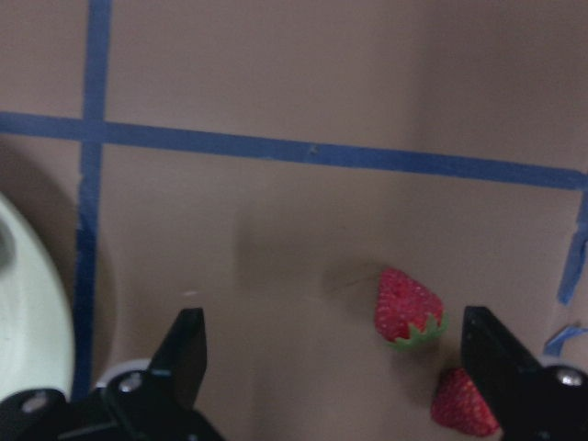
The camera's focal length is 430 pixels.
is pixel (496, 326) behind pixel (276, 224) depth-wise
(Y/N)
N
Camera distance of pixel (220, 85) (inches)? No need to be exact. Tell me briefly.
Maybe 7 inches.
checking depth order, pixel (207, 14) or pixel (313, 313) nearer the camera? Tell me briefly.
The closer one is pixel (207, 14).
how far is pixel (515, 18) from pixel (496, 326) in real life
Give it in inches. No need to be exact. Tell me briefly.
Around 6 inches.
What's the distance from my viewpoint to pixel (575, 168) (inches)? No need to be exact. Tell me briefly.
Depth: 8 inches.
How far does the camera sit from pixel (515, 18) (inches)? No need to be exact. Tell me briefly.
7 inches or so.
